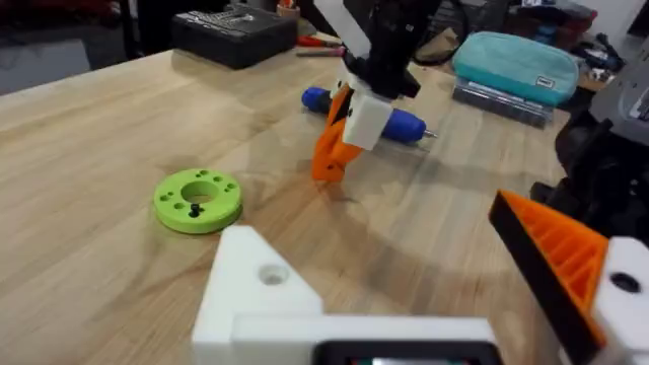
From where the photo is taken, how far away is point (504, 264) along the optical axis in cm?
40.8

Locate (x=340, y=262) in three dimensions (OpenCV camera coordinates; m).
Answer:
(0.019, 0.076, 0.371)

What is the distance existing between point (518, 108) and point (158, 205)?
2.229 ft

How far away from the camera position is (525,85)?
74.1 centimetres

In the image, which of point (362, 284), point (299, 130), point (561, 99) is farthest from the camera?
point (561, 99)

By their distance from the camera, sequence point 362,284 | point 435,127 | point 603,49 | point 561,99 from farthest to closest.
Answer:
point 603,49 > point 561,99 > point 435,127 > point 362,284

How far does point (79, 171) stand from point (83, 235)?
0.343 ft

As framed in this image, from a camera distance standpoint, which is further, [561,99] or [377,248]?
[561,99]

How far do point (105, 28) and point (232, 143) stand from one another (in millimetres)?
3287

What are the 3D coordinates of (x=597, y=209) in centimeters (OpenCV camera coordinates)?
(27.6, 2.3, 36.8)

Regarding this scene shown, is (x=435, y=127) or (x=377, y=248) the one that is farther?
(x=435, y=127)

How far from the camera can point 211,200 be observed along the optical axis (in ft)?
1.328

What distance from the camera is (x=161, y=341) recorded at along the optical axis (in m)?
0.279

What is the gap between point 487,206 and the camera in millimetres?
489

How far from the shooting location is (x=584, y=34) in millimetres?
1543

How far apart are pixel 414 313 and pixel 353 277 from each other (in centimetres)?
6.4

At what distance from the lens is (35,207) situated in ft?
1.186

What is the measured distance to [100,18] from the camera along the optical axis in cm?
306.4

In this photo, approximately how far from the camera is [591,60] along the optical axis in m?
1.383

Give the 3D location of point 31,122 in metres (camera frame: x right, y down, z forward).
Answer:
(-0.369, -0.082, 0.470)

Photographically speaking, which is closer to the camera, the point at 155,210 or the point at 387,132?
the point at 155,210

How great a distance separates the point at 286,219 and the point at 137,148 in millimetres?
218

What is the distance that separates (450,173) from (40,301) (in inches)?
19.36
